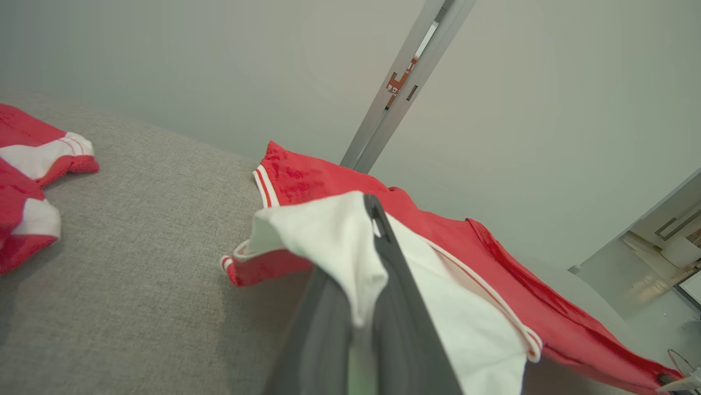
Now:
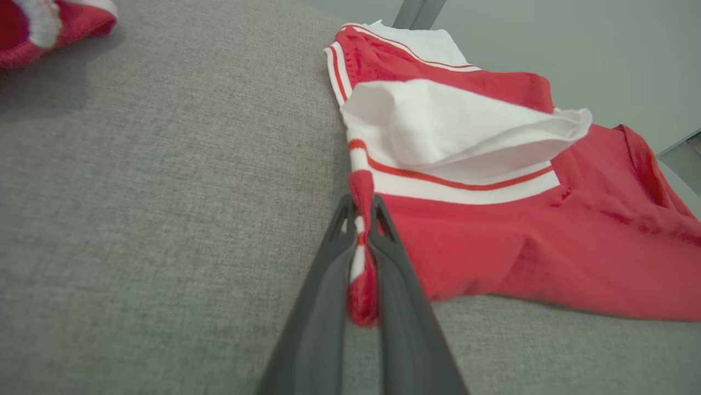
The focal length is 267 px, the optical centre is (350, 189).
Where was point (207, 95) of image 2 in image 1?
[129, 312]
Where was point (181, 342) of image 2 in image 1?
out of view
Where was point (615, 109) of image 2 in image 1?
[539, 225]
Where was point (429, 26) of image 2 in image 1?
[374, 159]
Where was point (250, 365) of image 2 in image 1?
out of view
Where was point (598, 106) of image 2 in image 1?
[524, 222]
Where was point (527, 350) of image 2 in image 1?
out of view
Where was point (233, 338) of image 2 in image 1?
out of view
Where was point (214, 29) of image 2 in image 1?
[155, 223]
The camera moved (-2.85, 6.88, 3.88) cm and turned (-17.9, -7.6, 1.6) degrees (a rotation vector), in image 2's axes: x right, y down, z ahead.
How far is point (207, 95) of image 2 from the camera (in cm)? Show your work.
In image 1: (129, 312)
Lens distortion: too large to triangulate
Estimated depth ≈ 13.2 cm
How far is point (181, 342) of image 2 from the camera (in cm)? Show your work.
In image 1: out of view, so can't triangulate
Estimated depth ≈ 7.8 cm
